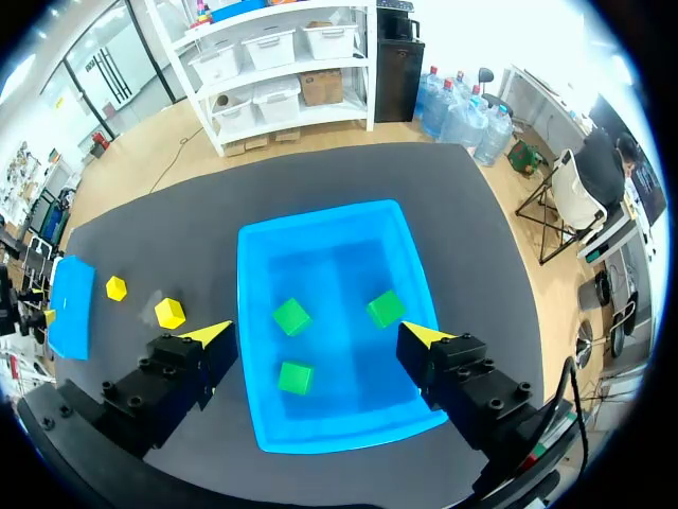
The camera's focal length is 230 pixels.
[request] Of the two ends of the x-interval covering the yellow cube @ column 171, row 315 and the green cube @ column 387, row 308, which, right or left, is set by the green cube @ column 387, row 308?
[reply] right
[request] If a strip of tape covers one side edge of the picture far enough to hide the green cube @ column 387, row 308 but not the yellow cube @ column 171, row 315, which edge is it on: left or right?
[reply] right
